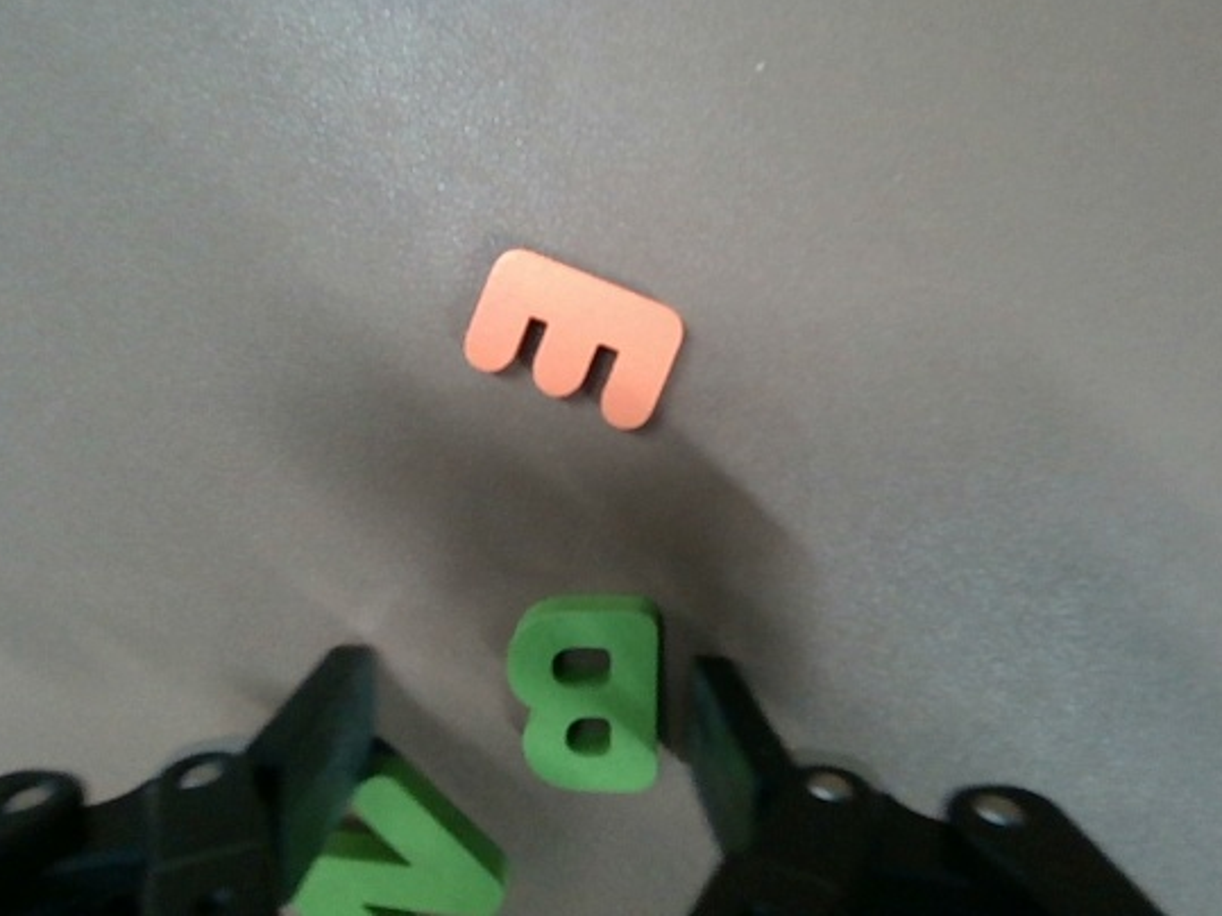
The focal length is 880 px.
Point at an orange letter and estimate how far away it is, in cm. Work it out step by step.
Pixel: (588, 314)
Opposite edges: (482, 300), (668, 377)
Span in pixels = sqrt((668 - 482)^2 + (377 - 300)^2) = 201 px
Actual span: about 3.2 cm
Depth = focal length * actual span / span in pixels = 880 * 3.2 / 201 = 14.0 cm
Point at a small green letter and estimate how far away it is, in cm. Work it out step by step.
Pixel: (588, 649)
Opposite edges: (583, 597), (583, 790)
Span in pixels = 790 - 597 = 193 px
Actual span: about 3.2 cm
Depth = focal length * actual span / span in pixels = 880 * 3.2 / 193 = 14.6 cm
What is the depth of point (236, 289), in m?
0.145
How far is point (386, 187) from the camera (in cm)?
14.3
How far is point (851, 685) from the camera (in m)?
0.150
